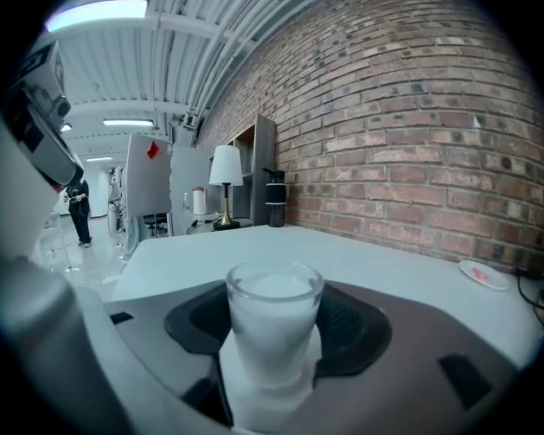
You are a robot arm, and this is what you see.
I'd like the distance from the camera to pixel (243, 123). 975 millimetres.
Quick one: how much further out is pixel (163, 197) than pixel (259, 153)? 623 millimetres.
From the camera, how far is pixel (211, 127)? 1849 millimetres.
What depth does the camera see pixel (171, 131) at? 2485 millimetres.
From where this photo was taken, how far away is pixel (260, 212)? 681 millimetres.
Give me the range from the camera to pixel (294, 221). 631 millimetres.
